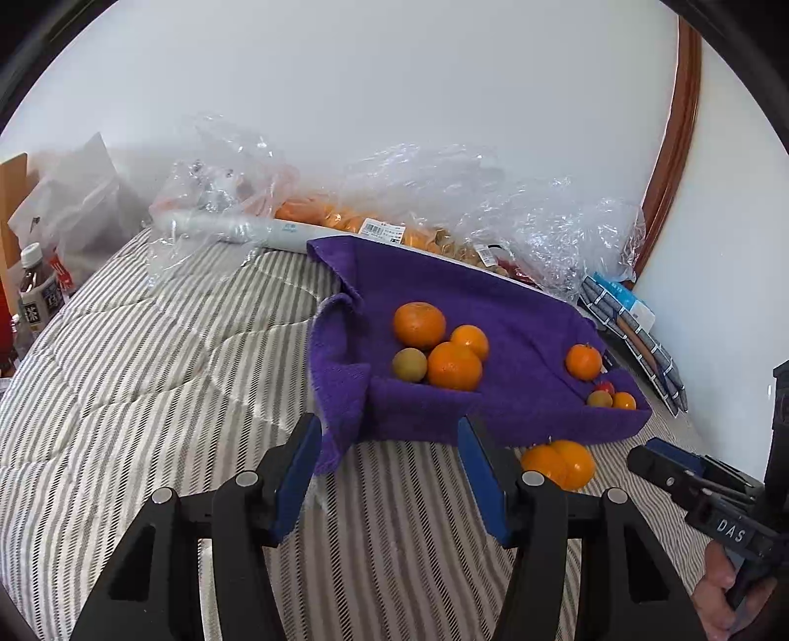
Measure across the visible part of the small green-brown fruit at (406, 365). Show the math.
True size ≈ 2.4 cm
Endpoints: (391, 365), (427, 365)
Apparent size = 427 − 391 = 36 px
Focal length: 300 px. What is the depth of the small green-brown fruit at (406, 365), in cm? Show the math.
Depth = focal length × true size / apparent size = 300 × 2.4 / 36 = 20.0 cm
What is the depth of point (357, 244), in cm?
30.1
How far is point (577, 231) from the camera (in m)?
0.373
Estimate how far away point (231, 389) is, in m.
0.166
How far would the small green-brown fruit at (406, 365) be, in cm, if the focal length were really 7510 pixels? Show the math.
Depth = focal length × true size / apparent size = 7510 × 2.4 / 36 = 500.7 cm
